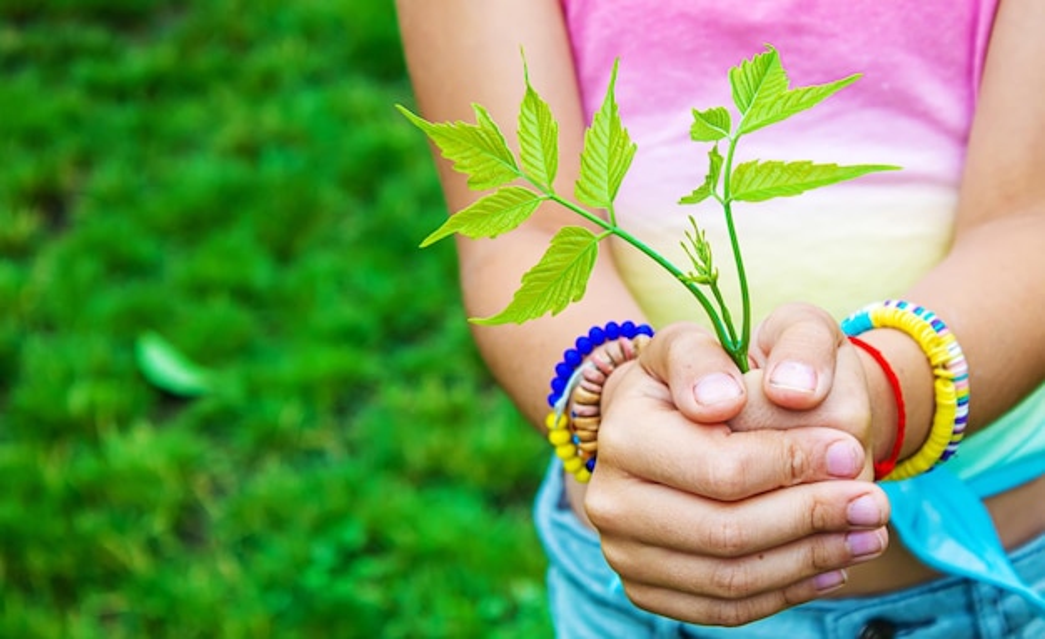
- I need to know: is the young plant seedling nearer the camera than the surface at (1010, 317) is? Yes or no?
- Yes
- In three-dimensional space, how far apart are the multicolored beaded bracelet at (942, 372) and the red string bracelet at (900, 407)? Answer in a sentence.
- The Euclidean distance from the multicolored beaded bracelet at (942, 372) to the red string bracelet at (900, 407) measures 2.3cm.
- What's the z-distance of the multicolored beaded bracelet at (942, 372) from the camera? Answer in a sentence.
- The multicolored beaded bracelet at (942, 372) has a depth from the camera of 67.0cm.
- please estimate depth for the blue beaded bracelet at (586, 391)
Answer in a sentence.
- From the lens, the blue beaded bracelet at (586, 391) is about 67.8cm away.
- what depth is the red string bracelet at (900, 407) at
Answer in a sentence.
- Relative to the camera, the red string bracelet at (900, 407) sits at a depth of 65.7cm.
